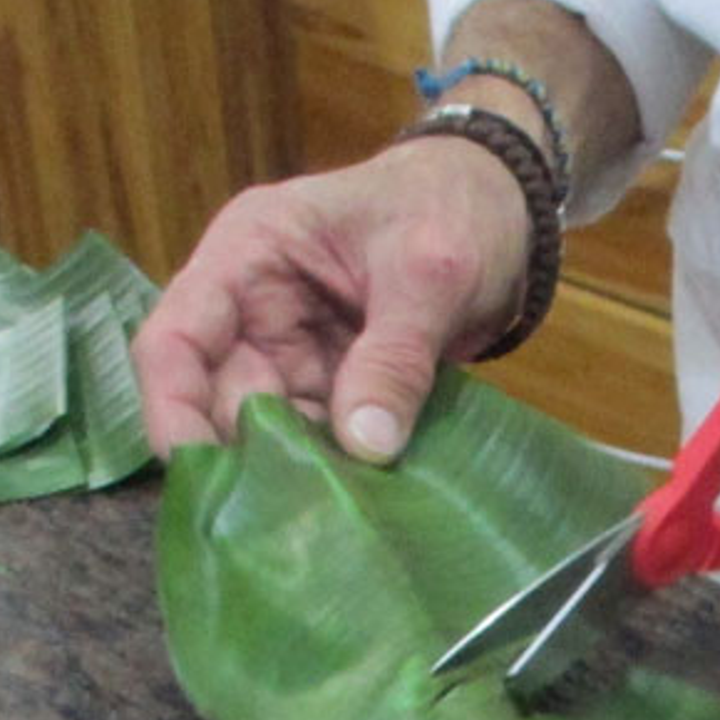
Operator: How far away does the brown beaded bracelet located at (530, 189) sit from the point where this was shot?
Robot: roughly 42.3 inches
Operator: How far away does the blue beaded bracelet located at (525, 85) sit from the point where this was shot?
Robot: roughly 43.5 inches
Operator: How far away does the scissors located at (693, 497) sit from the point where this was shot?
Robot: roughly 35.4 inches
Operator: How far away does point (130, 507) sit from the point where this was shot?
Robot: roughly 41.6 inches
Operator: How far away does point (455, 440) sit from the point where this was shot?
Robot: roughly 39.3 inches
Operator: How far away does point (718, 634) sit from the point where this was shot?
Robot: roughly 39.1 inches
